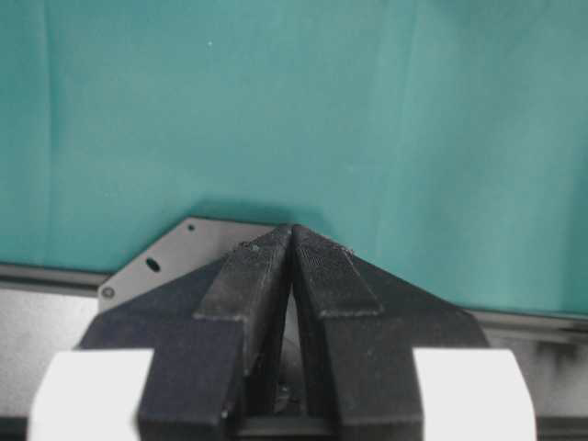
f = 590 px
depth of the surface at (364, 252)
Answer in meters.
The depth is 0.451 m.

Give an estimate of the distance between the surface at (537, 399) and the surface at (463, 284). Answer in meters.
0.130 m

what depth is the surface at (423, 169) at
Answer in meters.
About 0.434 m.

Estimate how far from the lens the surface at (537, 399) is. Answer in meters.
0.494 m, roughly.

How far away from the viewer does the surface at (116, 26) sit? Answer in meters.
Close to 0.398 m.

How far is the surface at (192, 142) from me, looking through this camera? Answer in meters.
Looks like 0.423 m.

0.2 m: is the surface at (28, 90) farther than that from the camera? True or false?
True

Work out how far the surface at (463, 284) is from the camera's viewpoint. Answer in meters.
It's 0.461 m away.

